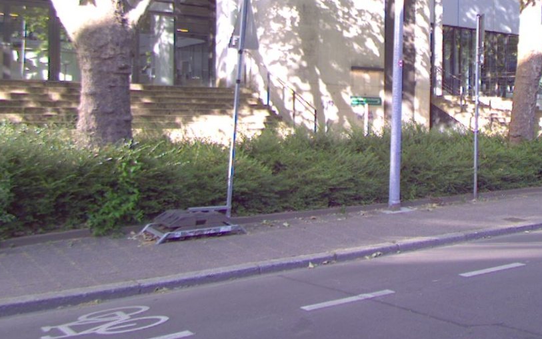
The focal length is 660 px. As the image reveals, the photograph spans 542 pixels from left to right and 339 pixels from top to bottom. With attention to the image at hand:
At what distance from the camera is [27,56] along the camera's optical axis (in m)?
23.6

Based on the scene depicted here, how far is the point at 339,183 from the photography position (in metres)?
10.3

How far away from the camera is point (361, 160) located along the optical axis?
1069cm

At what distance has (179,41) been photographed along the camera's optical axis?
80.8ft

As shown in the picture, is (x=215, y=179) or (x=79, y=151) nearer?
(x=79, y=151)

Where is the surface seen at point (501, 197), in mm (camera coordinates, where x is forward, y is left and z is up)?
(11537, -4156, -499)

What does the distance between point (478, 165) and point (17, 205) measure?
7.45m

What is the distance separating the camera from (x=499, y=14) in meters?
30.2

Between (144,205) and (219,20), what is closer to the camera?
(144,205)

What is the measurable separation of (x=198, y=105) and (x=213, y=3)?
6907 mm

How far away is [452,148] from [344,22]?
8.39 m

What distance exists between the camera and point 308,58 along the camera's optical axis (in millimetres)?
19182

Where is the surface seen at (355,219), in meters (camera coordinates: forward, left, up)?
(9.49, -1.22, -0.70)

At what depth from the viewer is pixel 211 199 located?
9.24 m

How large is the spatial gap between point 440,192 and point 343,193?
6.75 feet

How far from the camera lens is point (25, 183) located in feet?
26.2

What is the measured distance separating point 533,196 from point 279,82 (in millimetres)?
9257

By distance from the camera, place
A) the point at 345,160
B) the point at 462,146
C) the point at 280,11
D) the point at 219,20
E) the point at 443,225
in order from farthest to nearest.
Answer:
the point at 219,20 > the point at 280,11 > the point at 462,146 > the point at 345,160 > the point at 443,225

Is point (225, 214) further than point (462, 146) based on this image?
No

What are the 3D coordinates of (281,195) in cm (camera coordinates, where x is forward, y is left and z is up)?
(993, -18, -37)

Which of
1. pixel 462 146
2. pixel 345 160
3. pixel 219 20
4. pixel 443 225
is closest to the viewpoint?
pixel 443 225

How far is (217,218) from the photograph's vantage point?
8.44 m

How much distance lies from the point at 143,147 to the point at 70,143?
0.94 meters
